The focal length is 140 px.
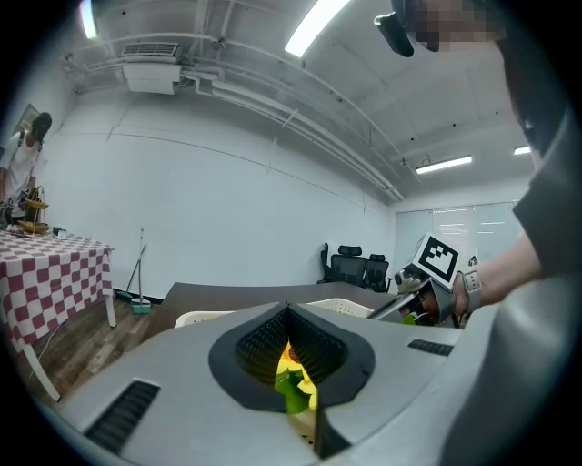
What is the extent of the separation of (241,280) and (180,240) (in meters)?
0.89

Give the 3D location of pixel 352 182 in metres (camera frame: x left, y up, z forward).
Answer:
(-1.340, 1.078, 2.739)

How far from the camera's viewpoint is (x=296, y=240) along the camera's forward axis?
203.3 centimetres

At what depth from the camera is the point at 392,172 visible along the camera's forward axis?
3123 mm

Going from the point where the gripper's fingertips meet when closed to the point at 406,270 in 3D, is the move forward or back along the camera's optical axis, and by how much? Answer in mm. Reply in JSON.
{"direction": "forward", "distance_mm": 65}

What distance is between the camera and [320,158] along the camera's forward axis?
232.7 cm

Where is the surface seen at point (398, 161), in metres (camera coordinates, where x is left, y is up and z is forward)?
(-2.685, 1.754, 2.666)

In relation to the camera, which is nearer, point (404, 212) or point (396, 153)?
point (396, 153)

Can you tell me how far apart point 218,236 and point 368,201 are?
320.4 cm

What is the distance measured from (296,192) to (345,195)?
1.15 m

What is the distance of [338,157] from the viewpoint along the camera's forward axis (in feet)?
6.89

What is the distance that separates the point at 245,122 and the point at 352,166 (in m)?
1.95

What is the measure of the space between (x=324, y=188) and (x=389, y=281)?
2.03 m

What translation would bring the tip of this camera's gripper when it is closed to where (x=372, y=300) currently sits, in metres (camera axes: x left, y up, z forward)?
(-0.459, -0.341, 0.558)

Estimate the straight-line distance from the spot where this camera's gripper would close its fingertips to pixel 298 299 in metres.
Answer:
0.57

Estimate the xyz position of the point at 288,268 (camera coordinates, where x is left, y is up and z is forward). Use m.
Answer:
(0.029, -0.529, 1.967)

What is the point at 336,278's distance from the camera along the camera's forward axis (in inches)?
70.09

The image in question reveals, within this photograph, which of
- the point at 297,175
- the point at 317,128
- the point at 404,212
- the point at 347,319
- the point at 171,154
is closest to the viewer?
the point at 347,319

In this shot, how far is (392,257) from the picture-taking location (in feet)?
10.30

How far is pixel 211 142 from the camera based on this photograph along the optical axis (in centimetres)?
147.8

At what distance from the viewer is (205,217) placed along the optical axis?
1476 mm

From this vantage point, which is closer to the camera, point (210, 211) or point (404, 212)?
point (210, 211)

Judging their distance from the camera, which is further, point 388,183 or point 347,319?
point 388,183

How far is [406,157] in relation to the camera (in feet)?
7.70

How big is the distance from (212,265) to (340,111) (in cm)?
331.4

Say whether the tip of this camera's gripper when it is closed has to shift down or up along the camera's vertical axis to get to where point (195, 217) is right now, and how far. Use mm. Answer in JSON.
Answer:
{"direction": "up", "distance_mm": 218}

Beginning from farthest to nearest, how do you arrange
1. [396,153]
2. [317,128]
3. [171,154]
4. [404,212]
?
[404,212] → [396,153] → [317,128] → [171,154]
